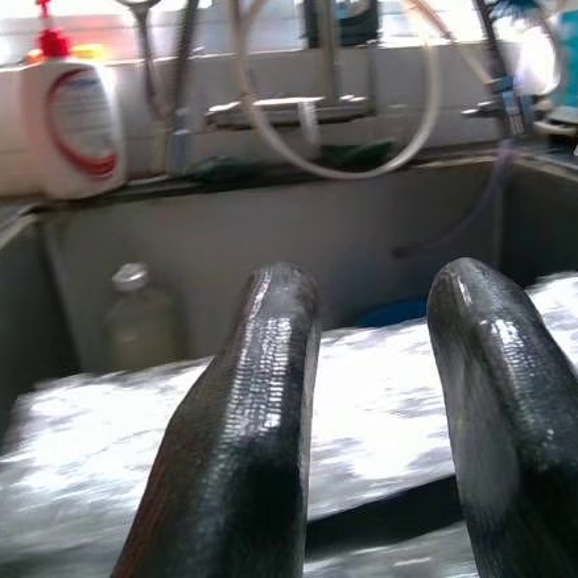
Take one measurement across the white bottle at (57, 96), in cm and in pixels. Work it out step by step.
True size ≈ 8.2 cm
Endpoints: (23, 104), (110, 86)
Size in the image = √((110 - 23)² + (104 - 86)²) = 89 px
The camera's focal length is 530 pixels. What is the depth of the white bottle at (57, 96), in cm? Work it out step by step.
Depth = focal length · true size / size in the image = 530 · 8.2 / 89 = 48.8 cm
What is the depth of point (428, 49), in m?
0.61
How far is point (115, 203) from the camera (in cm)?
54.2
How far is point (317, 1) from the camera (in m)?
0.56
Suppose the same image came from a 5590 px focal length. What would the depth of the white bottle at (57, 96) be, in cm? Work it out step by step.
Depth = focal length · true size / size in the image = 5590 · 8.2 / 89 = 515.0 cm
